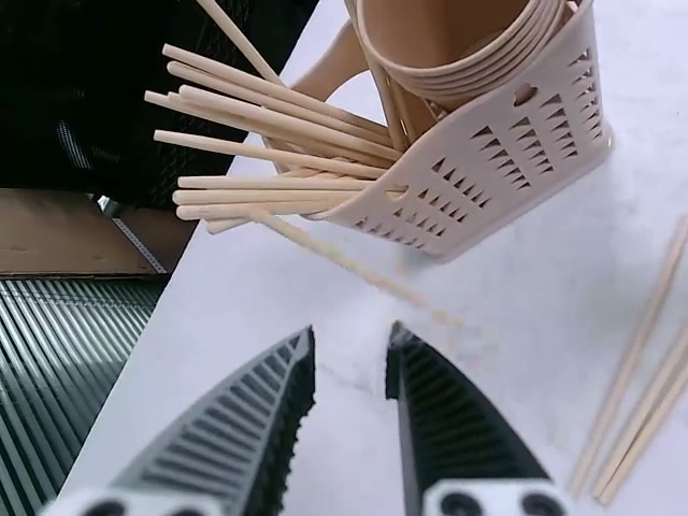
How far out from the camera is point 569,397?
0.979ft

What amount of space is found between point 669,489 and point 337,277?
0.253 metres

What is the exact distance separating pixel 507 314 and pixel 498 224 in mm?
61

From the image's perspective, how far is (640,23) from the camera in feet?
0.997

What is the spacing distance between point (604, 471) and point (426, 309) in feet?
0.476

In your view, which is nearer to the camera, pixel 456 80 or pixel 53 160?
pixel 456 80

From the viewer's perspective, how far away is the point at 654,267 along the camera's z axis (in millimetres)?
283

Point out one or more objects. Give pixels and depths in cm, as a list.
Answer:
- bundled sticks [270, 141]: 23.4 cm
- cups [462, 44]: 24.8 cm
- basket [484, 173]: 25.6 cm

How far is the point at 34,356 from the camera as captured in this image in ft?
2.746

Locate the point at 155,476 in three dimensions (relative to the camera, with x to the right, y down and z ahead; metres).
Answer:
(-0.032, 0.036, 0.081)

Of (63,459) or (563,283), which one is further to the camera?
(63,459)

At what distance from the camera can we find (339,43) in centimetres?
23.9

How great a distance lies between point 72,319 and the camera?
3.088ft

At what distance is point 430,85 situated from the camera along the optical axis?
7.53 inches

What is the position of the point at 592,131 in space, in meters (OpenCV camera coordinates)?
(0.137, -0.071, 0.270)

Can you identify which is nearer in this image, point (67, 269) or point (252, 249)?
point (252, 249)

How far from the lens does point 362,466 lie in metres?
0.365

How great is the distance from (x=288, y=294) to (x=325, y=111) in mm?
213
